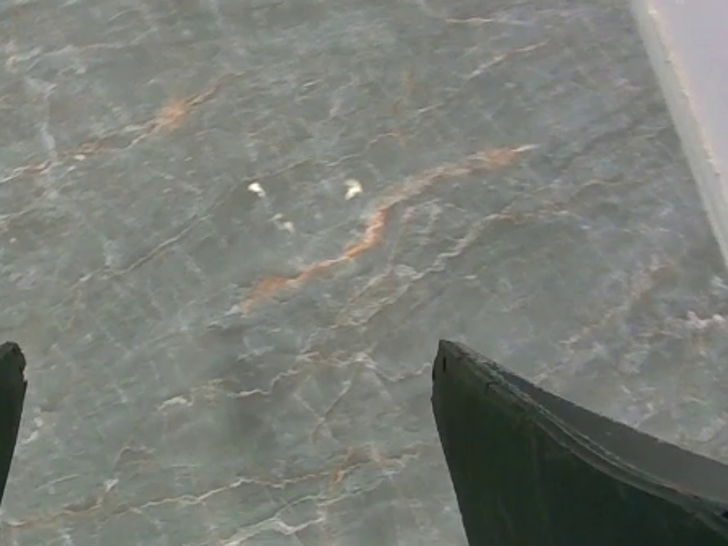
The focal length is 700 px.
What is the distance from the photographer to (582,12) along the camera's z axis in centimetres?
42.3

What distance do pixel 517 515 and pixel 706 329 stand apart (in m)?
0.297

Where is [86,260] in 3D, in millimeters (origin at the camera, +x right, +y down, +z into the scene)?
(-125, -5, 301)

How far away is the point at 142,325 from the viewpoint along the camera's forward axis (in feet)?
0.980

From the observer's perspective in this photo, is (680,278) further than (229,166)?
Yes

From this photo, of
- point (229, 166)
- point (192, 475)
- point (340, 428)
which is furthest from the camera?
point (229, 166)

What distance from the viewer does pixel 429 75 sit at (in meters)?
0.382

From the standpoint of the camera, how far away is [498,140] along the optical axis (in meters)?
0.380

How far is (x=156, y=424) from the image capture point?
11.30 inches

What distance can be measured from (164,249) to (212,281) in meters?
0.027

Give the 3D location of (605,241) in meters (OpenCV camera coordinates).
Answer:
(0.116, -0.016, 0.376)

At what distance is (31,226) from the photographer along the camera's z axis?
0.299 meters

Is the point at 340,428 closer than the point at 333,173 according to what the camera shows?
Yes

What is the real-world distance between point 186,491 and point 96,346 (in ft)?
0.239

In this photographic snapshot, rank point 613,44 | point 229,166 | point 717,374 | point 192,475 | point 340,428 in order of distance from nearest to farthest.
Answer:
point 192,475, point 340,428, point 229,166, point 717,374, point 613,44

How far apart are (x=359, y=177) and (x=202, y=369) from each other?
123 mm

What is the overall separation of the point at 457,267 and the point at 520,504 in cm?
24.3

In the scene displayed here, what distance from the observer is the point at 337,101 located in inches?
14.26

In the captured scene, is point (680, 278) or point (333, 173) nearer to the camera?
point (333, 173)

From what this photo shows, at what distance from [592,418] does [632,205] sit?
301 millimetres

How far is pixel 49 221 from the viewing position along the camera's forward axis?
0.302 metres

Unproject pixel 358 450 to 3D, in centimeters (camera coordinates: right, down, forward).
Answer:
(-0.4, 7.7, 30.8)

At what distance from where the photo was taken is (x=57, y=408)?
0.911 ft
